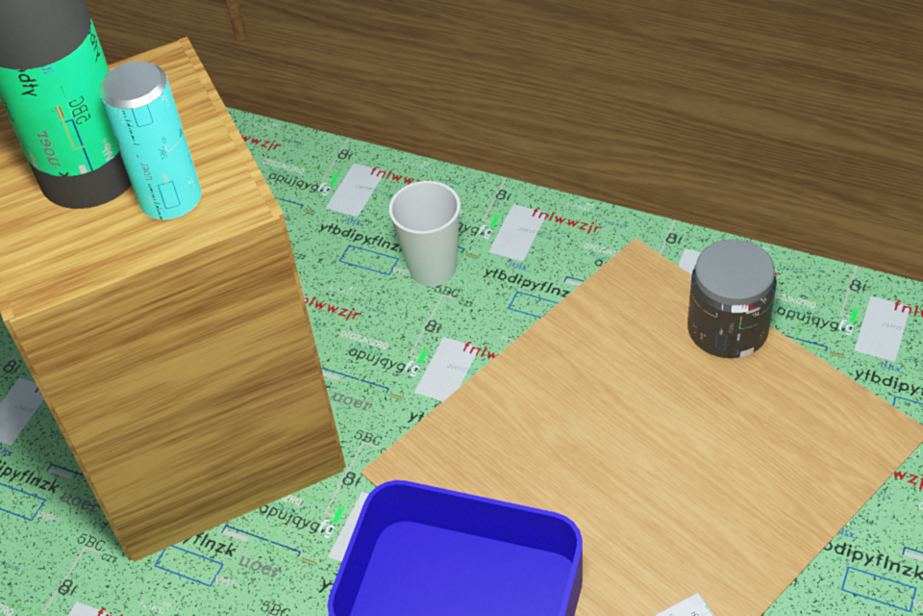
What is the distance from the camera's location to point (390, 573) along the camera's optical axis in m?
1.383

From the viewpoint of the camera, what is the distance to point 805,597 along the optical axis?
52.84 inches

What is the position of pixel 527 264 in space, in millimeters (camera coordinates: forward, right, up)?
(1628, 76, 51)

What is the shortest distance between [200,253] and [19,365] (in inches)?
20.93

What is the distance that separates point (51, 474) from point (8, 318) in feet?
1.372

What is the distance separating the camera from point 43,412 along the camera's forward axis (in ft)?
5.064

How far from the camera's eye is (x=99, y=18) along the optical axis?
131.79 inches

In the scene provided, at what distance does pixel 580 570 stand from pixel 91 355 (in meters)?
0.492

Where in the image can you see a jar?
[732, 298]

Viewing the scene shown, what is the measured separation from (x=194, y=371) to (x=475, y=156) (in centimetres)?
177.9

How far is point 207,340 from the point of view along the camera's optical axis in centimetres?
123.1

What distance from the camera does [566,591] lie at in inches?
50.35

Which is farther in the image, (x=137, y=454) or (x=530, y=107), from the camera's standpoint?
(x=530, y=107)

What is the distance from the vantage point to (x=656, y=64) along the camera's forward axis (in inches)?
122.47

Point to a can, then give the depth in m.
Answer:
[151, 140], 1.097 m

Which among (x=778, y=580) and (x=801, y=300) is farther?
(x=801, y=300)

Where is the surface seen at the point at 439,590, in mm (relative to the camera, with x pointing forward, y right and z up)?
(1367, -21, -275)

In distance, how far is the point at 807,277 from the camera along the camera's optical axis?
158.7cm

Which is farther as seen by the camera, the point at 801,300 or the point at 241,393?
the point at 801,300
